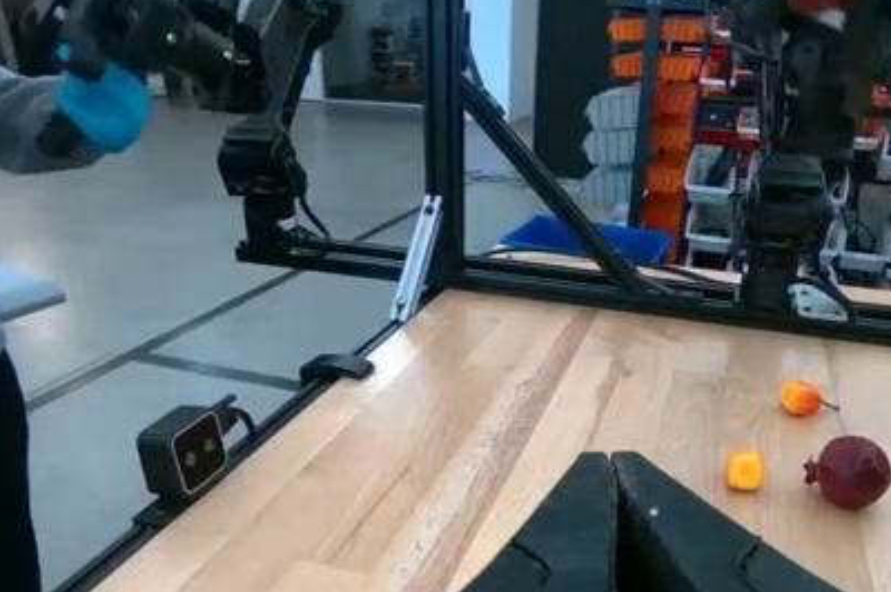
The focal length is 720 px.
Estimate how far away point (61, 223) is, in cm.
391.3
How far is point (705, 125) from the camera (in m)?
2.521
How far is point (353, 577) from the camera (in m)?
0.412
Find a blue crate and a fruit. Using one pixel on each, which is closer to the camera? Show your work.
Blue crate: pixel (644, 239), depth ~ 261.4 cm
Fruit: pixel (852, 472), depth ~ 47.4 cm
Compare the depths: 47.4 < 261.4
Closer: fruit
